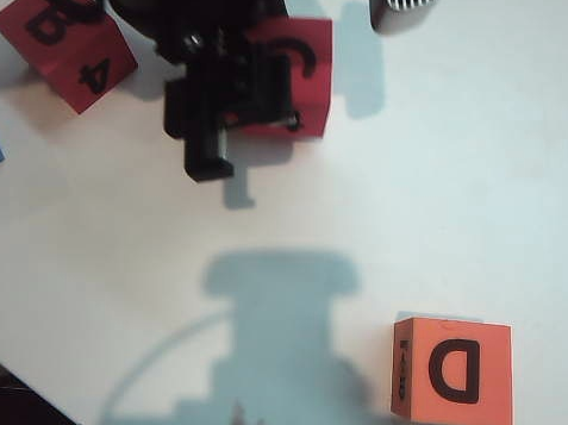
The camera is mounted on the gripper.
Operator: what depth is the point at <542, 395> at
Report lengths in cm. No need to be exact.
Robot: 31 cm
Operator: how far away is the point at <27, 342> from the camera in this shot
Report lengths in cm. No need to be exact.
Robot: 32 cm
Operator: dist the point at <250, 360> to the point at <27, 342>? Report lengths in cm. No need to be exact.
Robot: 13 cm
